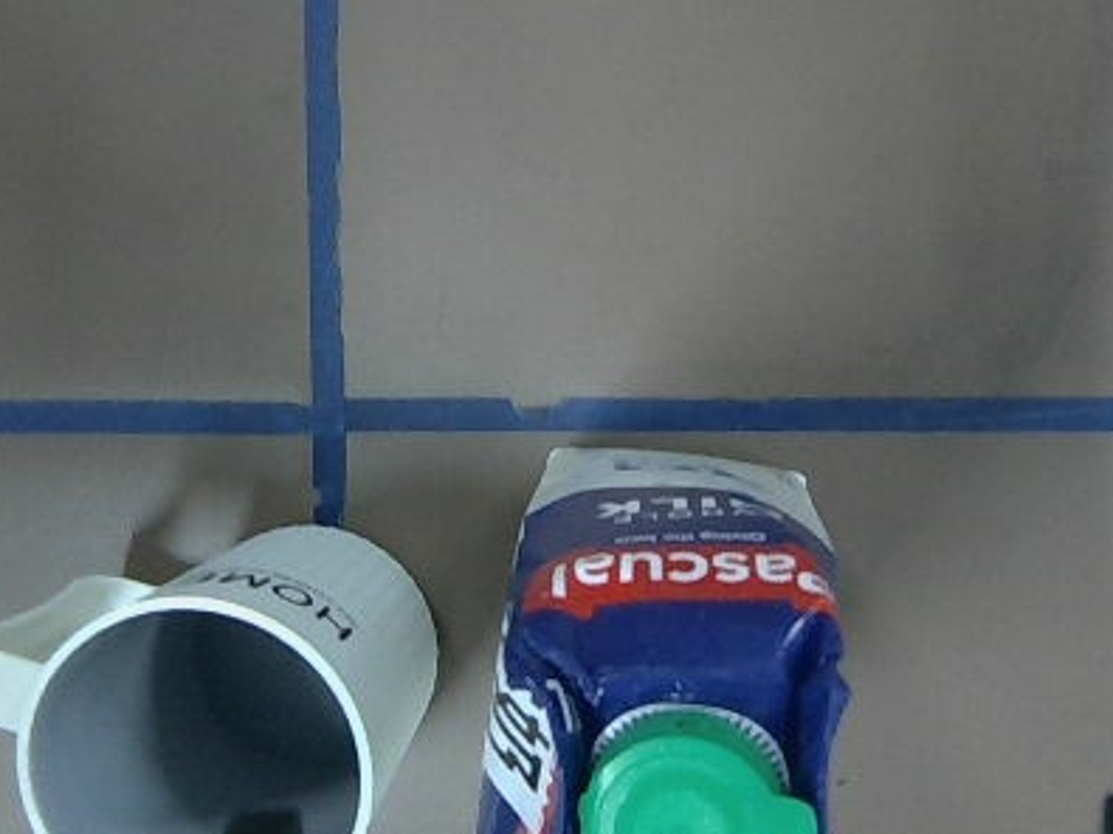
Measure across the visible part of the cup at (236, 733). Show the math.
Real size ≈ 10.8 cm
Edge pixels: (20, 787), (433, 685)
Size in the image = √((433 − 20)² + (787 − 685)²) = 425 px
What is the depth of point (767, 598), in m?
0.21
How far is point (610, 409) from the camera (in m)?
0.38
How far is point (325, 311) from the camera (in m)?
0.38
